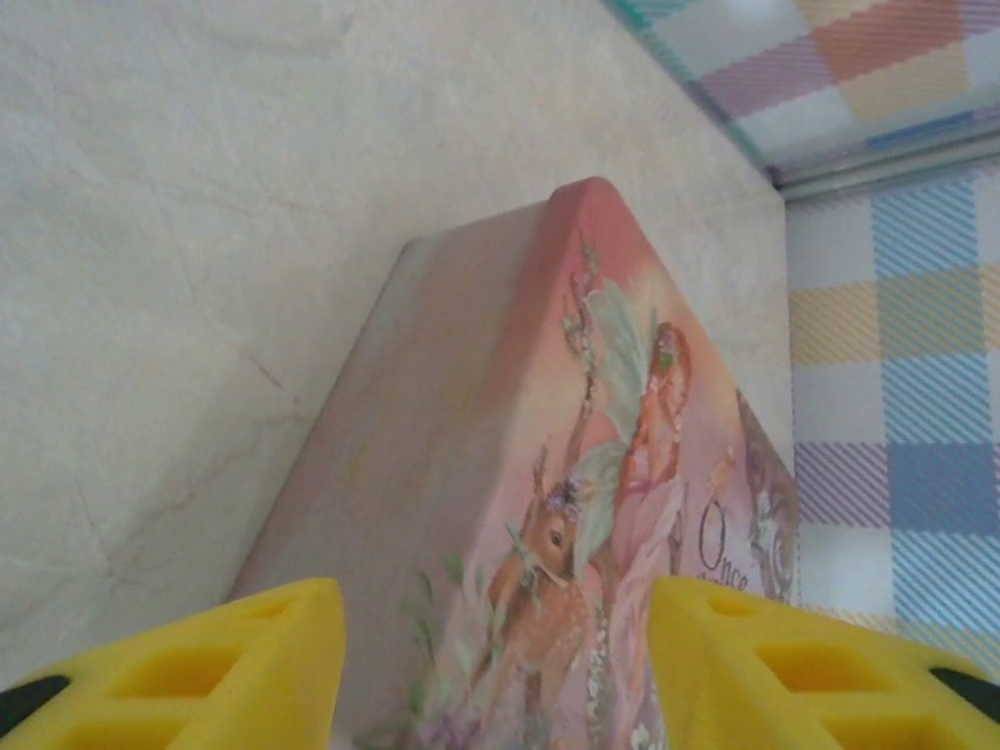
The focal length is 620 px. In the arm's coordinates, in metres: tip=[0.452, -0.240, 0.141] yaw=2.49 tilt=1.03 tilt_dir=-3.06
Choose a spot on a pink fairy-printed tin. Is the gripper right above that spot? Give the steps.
Pink fairy-printed tin: at (516, 391)
Going straight down, the gripper lands at: (157, 552)
Offset right in the picture ≈ 0.046 m
Offset up in the picture ≈ 0.040 m
Picture right, in the arm's axes = (cos(yaw), sin(yaw)) = (cos(2.49), sin(2.49)) = (-0.795, 0.606)
Picture up, in the arm's axes = (-sin(yaw), cos(yaw)) = (-0.606, -0.795)
Move = offset right × picture right + offset up × picture up = 0.046 × (-0.795, 0.606) + 0.040 × (-0.606, -0.795) = (-0.061, -0.004) m
Target = tip + move = (0.452, -0.240) + (-0.061, -0.004) = (0.391, -0.244) m
Length of the move = √((-0.061)² + (-0.004)²) = 0.061 m
Lined up (within 0.02 m)? 0.061 ≥ 0.02, so no
